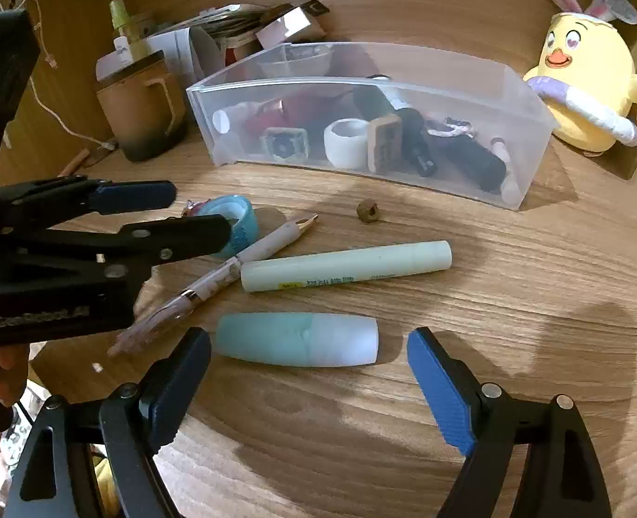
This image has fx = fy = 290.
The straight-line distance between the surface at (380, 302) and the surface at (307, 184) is 10.7 centimeters.
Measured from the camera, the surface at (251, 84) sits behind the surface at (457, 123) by 2.3 centimeters.
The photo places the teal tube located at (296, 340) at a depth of 11.4 centimeters.
